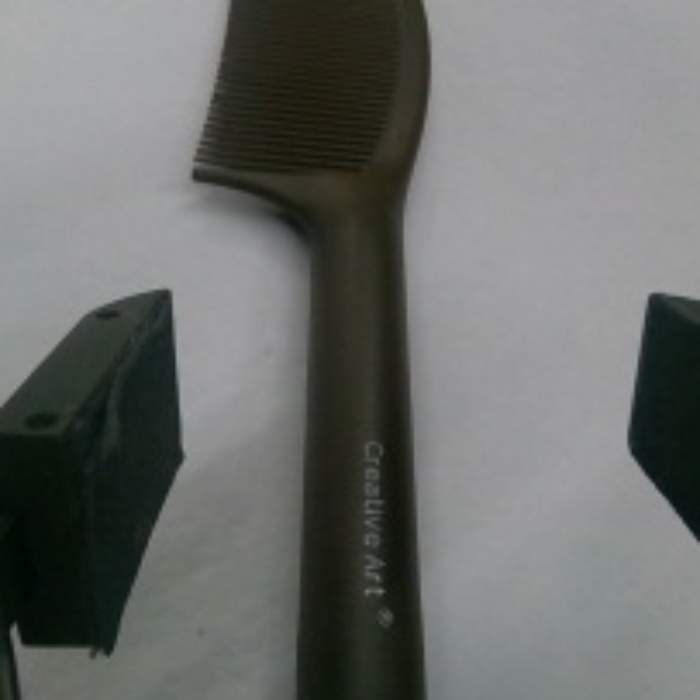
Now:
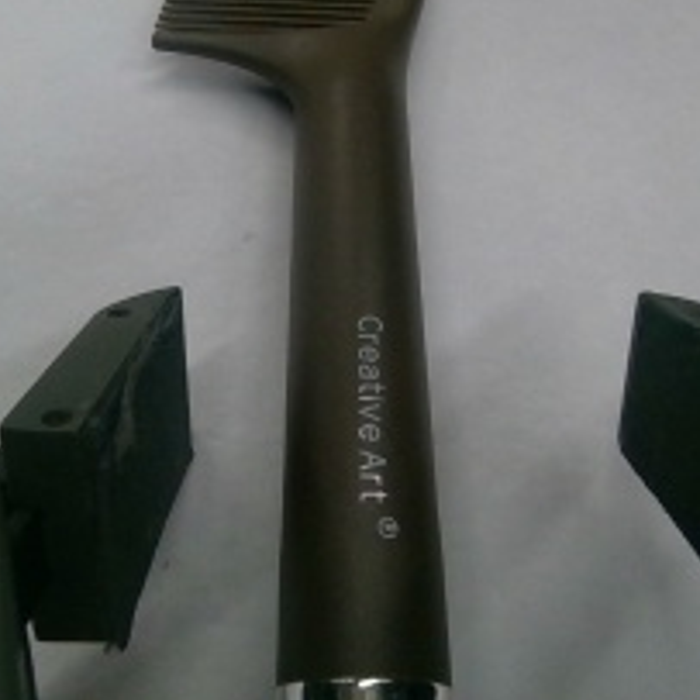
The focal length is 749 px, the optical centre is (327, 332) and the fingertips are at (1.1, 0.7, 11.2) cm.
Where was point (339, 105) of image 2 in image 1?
[347, 237]
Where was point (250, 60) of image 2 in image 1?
[271, 193]
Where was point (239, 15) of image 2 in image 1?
[263, 157]
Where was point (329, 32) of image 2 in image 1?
[339, 175]
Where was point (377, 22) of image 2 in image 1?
[380, 167]
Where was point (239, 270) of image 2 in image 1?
[260, 380]
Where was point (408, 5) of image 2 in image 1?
[407, 151]
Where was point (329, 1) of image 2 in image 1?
[338, 149]
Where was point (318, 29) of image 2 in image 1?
[330, 171]
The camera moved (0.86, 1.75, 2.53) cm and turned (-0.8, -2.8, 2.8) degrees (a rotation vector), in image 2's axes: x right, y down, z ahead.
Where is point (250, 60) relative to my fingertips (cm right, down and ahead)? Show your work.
Same point in image 1: (271, 193)
Lens distortion: small
Without the rotation = (271, 193) rotated by (0.8, 2.8, -2.8) degrees = (301, 185)
Shift in y = 185 − 60 = 125 px
Pixels from centre = 185 − 332 = -147 px
Depth = (focal length × move down − pixels from centre × move ahead) / shift = (749 × 1.75 − (-147) × 2.53) / 125 = (1310.75 − (-371.91)) / 125 = 1682.66 / 125 = 13.5 cm
Right of the camera = (x − centre x) × depth / focal length = (250 − 327) × 13.5 / 749 = -1.4 cm
Down from the camera = (y − centre y) × depth / focal length = (60 − 332) × 13.5 / 749 = -4.9 cm
Offset = (right, down, depth) − fingertips = (-1.4, -4.9, 13.5) − (1.1, 0.7, 11.2) = (-2.5, -5.6, 2.3) cm
Between the fingers? no
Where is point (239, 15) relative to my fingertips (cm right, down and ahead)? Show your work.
Same point in image 1: (263, 157)
Lens distortion: small
Without the rotation = (263, 157) rotated by (0.8, 2.8, -2.8) degrees = (291, 149)
Shift in y = 149 − 15 = 134 px
Pixels from centre = 149 − 332 = -183 px
Depth = (focal length × move down − pixels from centre × move ahead) / shift = (749 × 1.75 − (-183) × 2.53) / 134 = (1310.75 − (-462.99)) / 134 = 1773.74 / 134 = 13.2 cm
Right of the camera = (x − centre x) × depth / focal length = (239 − 327) × 13.2 / 749 = -1.6 cm
Down from the camera = (y − centre y) × depth / focal length = (15 − 332) × 13.2 / 749 = -5.6 cm
Offset = (right, down, depth) − fingertips = (-1.6, -5.6, 13.2) − (1.1, 0.7, 11.2) = (-2.7, -6.3, 2.0) cm
Between the fingers? no
